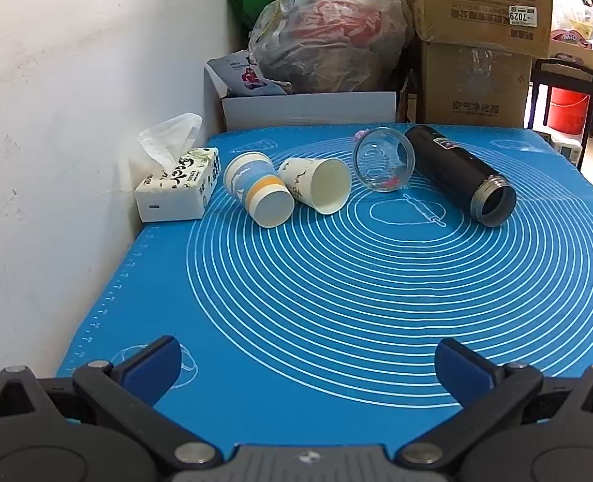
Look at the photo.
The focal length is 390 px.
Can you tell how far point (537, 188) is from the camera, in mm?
501 millimetres or so.
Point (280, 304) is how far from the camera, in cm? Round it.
Close to 36 centimetres.
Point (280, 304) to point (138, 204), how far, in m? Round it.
Approximately 0.26 metres.
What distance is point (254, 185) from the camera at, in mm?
It's 451 millimetres away.
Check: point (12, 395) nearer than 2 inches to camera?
No
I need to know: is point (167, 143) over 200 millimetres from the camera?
Yes
